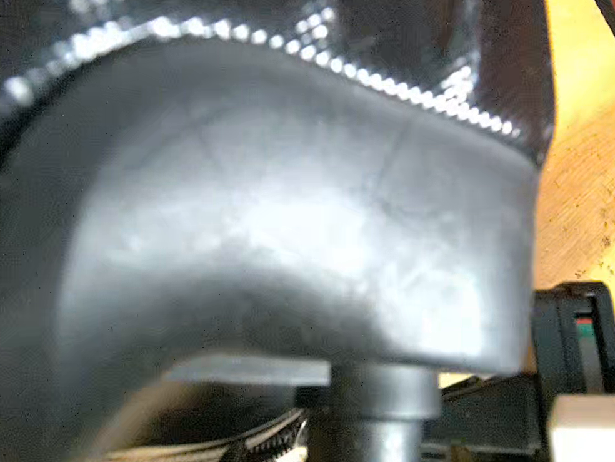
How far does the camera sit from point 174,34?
48 millimetres

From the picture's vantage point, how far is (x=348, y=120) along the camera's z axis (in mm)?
54

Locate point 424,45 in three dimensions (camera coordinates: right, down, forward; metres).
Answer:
(0.016, -0.024, 0.056)

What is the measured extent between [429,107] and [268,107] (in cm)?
2.3

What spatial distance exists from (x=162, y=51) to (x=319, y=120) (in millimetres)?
20

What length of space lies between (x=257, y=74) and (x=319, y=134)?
0.40 inches

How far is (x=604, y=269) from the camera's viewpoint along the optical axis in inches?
14.98

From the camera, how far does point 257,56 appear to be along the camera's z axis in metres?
0.051

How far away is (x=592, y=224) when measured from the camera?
1.274 ft

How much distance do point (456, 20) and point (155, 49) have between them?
4.0 centimetres

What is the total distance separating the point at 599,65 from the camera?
453 millimetres

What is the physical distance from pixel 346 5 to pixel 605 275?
43.1cm

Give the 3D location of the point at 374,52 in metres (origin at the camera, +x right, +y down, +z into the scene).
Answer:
(0.009, -0.022, 0.055)

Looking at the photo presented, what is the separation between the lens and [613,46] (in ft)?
1.555

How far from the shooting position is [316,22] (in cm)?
5.2

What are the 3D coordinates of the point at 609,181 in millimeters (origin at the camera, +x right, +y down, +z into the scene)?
(308, -47, 413)

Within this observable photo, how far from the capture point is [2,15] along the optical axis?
0.045m
